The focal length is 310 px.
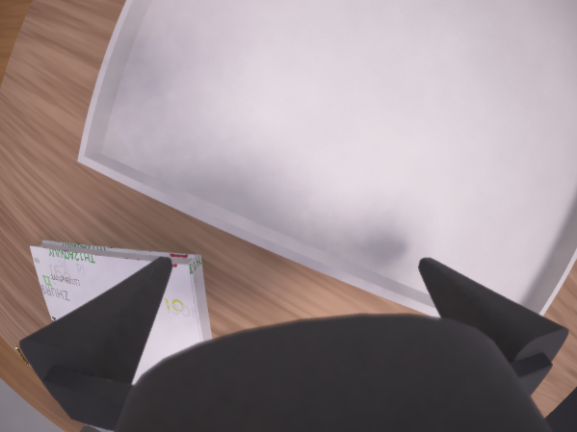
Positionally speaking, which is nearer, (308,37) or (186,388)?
(186,388)

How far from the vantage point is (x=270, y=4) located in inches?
4.30

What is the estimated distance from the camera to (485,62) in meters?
0.10

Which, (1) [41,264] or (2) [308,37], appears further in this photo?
(1) [41,264]

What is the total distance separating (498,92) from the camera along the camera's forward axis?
0.349 ft

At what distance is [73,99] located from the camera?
13.3 cm

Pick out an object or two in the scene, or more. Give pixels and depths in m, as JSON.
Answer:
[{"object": "tray", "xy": [360, 125], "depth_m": 0.119}]

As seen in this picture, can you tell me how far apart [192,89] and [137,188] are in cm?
5.0

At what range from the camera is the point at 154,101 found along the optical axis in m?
0.13

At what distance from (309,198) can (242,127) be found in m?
0.04

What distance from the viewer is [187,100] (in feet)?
0.41

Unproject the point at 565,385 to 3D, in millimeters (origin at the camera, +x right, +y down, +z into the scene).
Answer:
(222, 135, 144)

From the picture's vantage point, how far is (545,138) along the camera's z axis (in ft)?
0.35

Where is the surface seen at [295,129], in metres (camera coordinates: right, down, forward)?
(0.003, -0.036, 0.123)

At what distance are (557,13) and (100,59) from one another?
0.794 feet

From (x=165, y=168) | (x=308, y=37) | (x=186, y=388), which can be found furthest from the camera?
(x=165, y=168)

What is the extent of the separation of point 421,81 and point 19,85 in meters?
0.24

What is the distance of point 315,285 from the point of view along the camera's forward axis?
14.3 centimetres
